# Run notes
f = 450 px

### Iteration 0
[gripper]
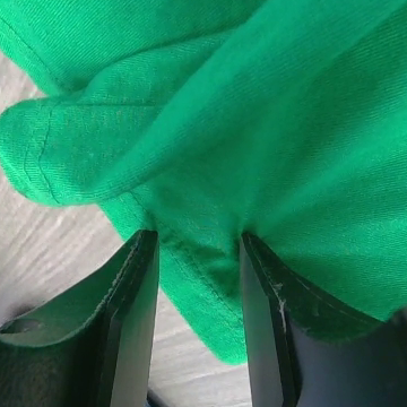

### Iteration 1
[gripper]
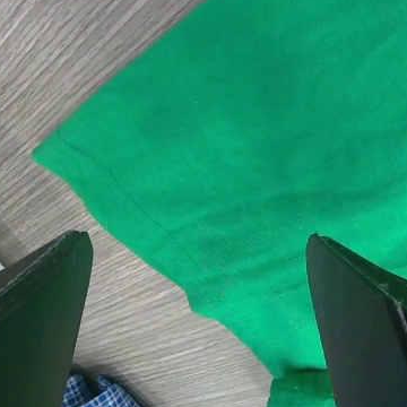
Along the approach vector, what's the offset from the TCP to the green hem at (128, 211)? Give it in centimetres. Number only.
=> 4.0
